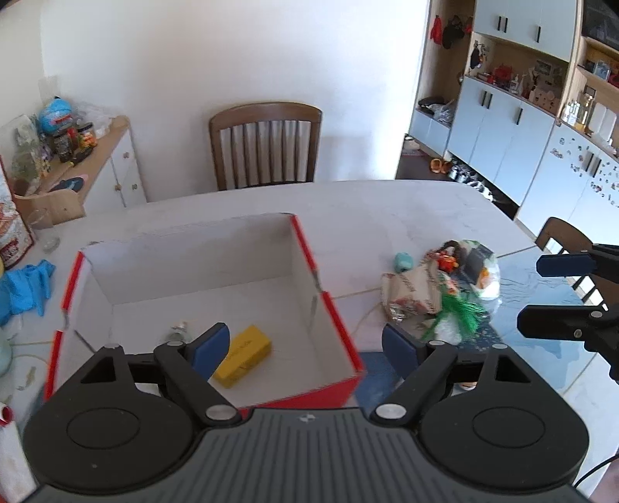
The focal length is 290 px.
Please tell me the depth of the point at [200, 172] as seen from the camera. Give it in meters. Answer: ~1.182 m
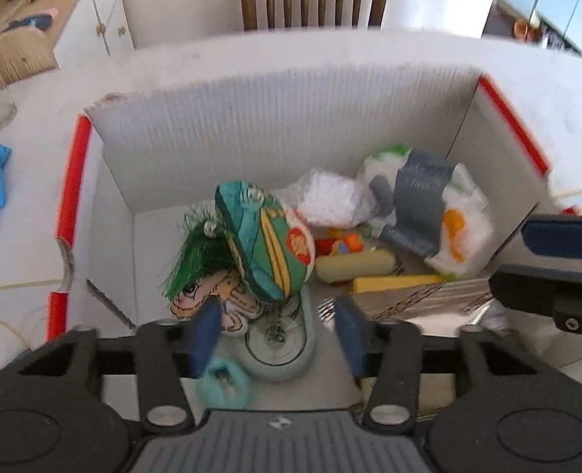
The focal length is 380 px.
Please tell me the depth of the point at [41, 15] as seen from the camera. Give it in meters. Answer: ~0.448 m
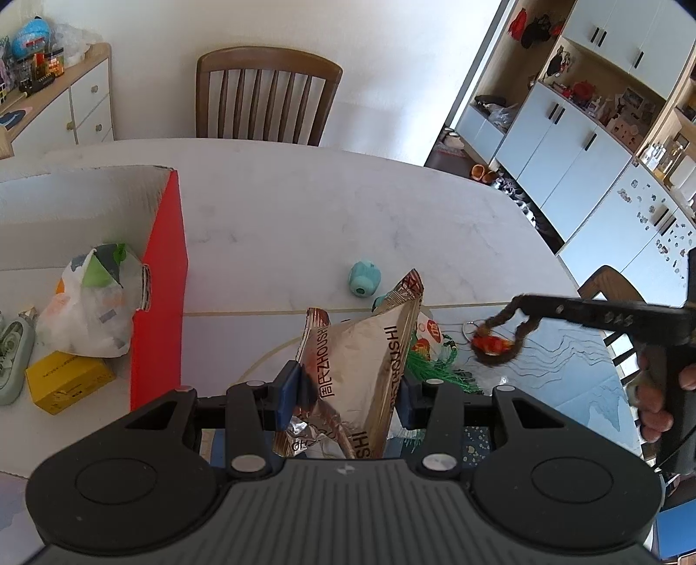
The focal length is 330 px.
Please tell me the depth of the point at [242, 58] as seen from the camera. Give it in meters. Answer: ~0.763 m
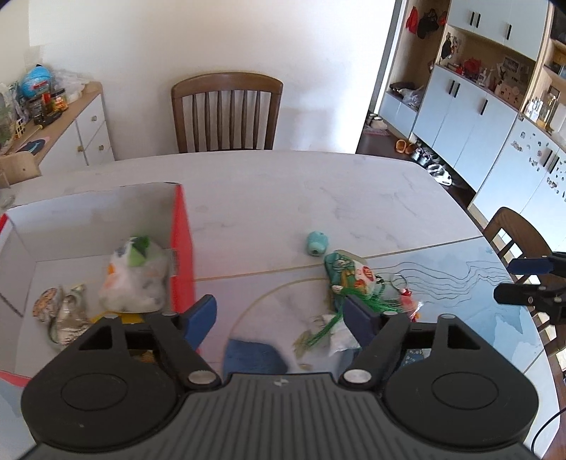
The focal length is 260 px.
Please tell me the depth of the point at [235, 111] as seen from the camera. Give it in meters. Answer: ~1.055 m
